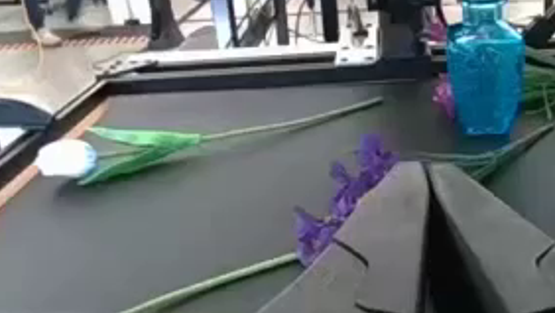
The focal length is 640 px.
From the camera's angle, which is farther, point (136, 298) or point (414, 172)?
point (136, 298)

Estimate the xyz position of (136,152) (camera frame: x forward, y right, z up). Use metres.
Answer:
(0.607, -0.125, 0.005)

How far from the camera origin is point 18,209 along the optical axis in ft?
1.834

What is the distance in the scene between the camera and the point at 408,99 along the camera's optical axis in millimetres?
667

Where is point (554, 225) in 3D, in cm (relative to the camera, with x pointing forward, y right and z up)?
(42.3, 19.0, -4.8)

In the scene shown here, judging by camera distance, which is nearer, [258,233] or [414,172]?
[414,172]

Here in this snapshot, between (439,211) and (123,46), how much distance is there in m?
4.316

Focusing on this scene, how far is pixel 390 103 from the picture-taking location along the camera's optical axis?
662mm

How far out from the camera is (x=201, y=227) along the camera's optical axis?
49.0 centimetres

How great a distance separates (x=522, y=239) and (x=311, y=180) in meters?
0.460

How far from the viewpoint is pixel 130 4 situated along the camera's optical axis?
4.532m

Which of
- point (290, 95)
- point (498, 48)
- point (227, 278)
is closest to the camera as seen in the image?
point (227, 278)

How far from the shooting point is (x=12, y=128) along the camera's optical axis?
0.691 metres

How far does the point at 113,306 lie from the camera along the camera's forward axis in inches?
16.49

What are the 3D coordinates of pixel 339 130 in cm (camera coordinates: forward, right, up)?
(61.6, 6.1, 2.5)

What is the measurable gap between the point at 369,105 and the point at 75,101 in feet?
1.069

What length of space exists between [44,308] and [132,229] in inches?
3.57

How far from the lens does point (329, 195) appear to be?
0.505 metres

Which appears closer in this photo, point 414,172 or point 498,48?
point 414,172

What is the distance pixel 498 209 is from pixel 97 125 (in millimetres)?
677

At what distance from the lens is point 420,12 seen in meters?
0.712

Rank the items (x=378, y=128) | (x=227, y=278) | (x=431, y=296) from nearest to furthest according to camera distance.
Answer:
(x=431, y=296) → (x=227, y=278) → (x=378, y=128)

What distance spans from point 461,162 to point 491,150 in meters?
0.039
